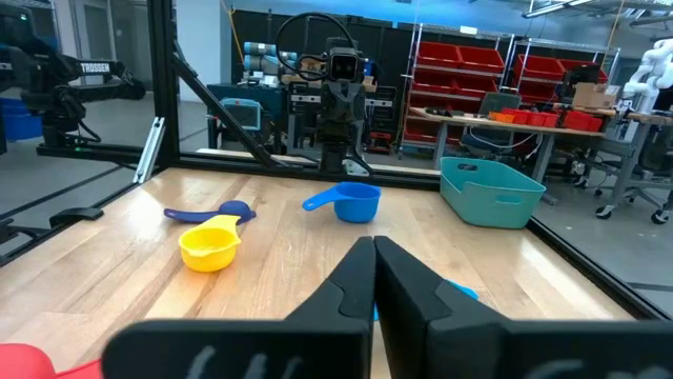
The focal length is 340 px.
In the wrist image, what vertical offset does the yellow measuring cup seen at (208,258) have from the end effector's pointing axis (inches)? Answer: down 5.7
Do you need to move left to be aligned with the yellow measuring cup seen at (208,258)? Answer: yep
Forward distance along the gripper's pointing direction, fingertips to the yellow measuring cup seen at (208,258) (inches)? Just the number. Answer: 9.1
